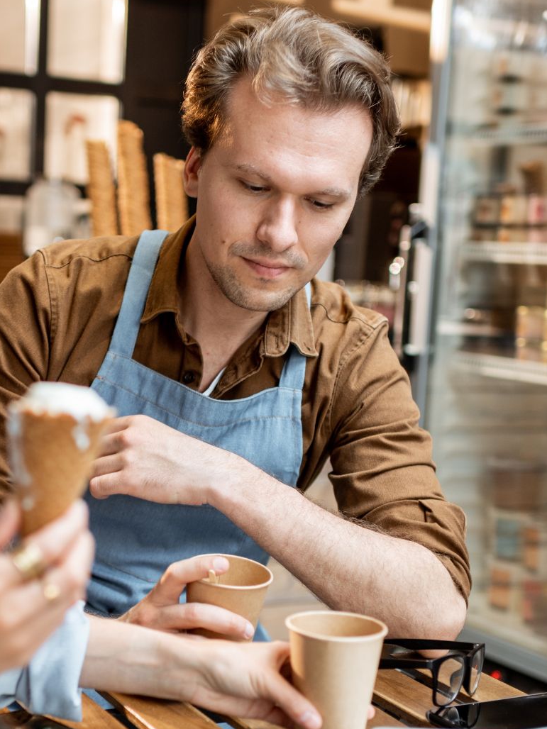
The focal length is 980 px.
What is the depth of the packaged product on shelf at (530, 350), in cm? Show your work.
Edge pixels: (515, 353), (542, 353)
Actual span ≈ 9.4 cm
Span in pixels = 542 − 515 = 27 px
Distance from the camera = focal length × actual span / span in pixels = 980 × 9.4 / 27 = 341.2 cm
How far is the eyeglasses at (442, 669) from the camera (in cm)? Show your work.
Edge pixels: (378, 666), (481, 673)
Actual span ≈ 11.6 cm
Span in pixels = √((481 − 378)² + (673 − 666)²) = 103 px
Distance from the camera = focal length × actual span / span in pixels = 980 × 11.6 / 103 = 110.4 cm
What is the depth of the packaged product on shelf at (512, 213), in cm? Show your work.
Edge pixels: (513, 192), (511, 241)
Actual span ≈ 17.2 cm
Span in pixels = √((513 − 511)² + (241 − 192)²) = 49 px
Distance from the camera = focal length × actual span / span in pixels = 980 × 17.2 / 49 = 344.0 cm
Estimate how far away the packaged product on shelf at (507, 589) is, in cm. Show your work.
Edge pixels: (504, 561), (504, 611)
Actual span ≈ 17.6 cm
Span in pixels = 611 − 561 = 50 px
Distance from the camera = focal length × actual span / span in pixels = 980 × 17.6 / 50 = 345.0 cm
